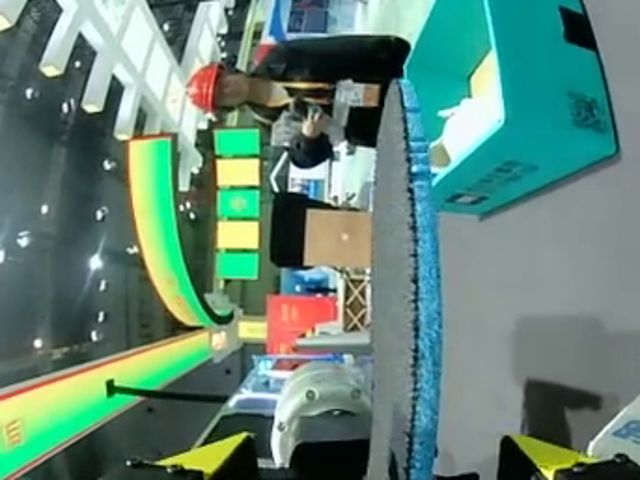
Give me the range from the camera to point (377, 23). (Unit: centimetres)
548.4 cm, roughly.

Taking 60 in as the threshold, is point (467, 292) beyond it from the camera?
no

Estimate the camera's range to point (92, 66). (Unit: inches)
The camera is 224.5 in from point (92, 66).

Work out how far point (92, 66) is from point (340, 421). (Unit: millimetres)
7593 mm or so.

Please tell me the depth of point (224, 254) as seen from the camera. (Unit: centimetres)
Maybe 774.0 cm.

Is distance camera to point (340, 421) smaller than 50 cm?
yes

